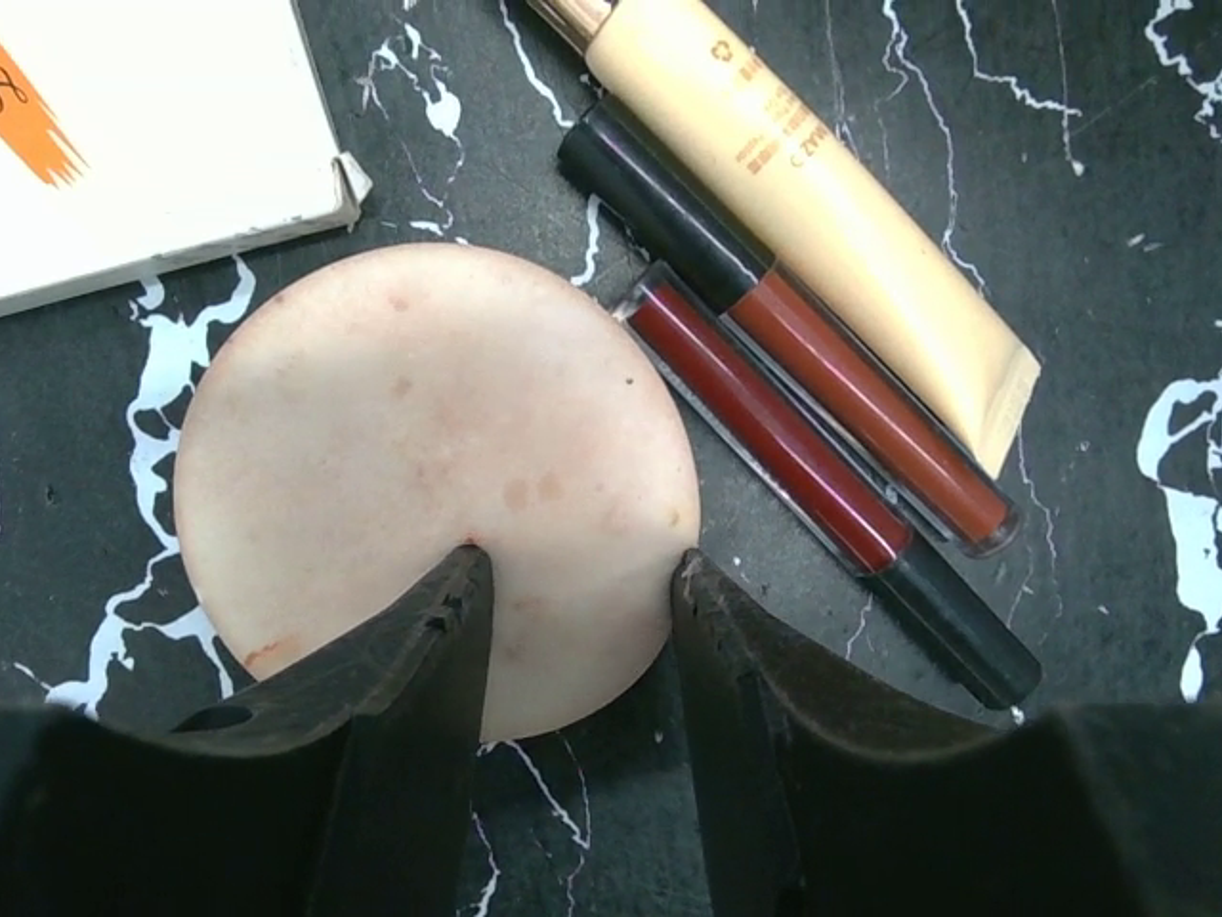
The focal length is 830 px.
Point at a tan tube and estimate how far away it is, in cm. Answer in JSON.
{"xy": [671, 62], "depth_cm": 12.5}
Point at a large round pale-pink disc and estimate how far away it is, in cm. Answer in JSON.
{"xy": [436, 411], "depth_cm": 13.7}
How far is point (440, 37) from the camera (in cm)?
13.7
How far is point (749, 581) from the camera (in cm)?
15.6
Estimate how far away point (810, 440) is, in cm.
14.2
